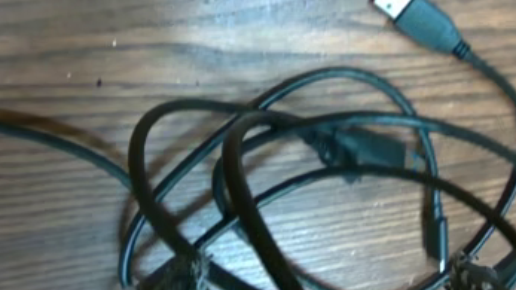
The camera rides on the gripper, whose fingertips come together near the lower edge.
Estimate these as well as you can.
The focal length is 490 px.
Operator: What distance lies between the small connector near x=421, y=21 and the tips of the gripper? [centimeters] Digits only.
Robot: 13.1
